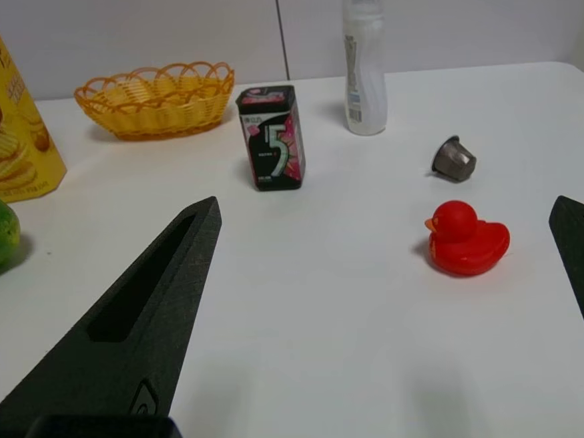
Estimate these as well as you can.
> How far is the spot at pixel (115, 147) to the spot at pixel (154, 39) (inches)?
8.0 inches
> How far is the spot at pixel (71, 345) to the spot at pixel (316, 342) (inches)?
7.4 inches
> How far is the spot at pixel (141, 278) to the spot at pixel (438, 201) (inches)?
11.6 inches
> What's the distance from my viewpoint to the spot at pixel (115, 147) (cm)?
51.8 centimeters
